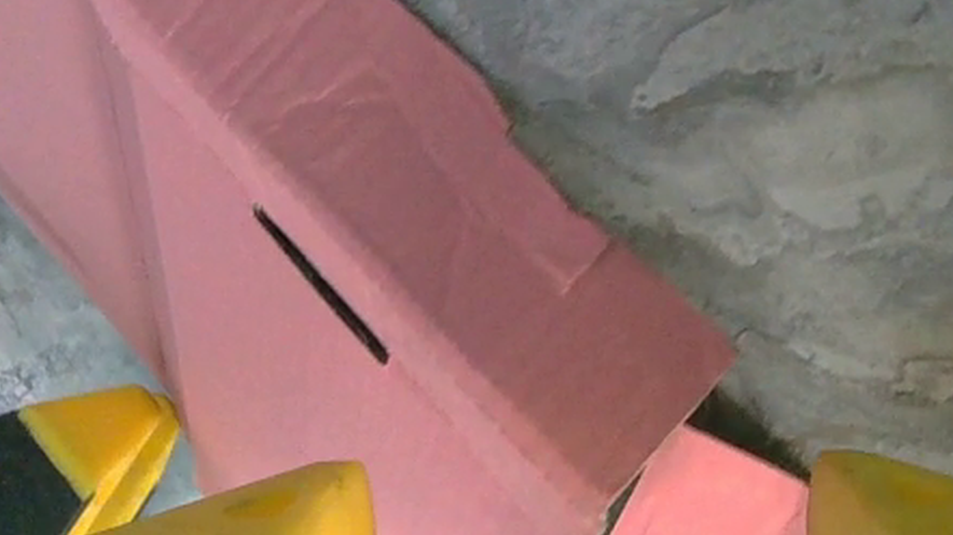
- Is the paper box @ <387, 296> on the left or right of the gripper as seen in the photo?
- The answer is left.
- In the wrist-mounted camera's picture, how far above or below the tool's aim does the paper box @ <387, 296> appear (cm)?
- Should be 0.7 cm up.
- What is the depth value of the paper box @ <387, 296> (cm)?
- Looks like 11.8 cm.
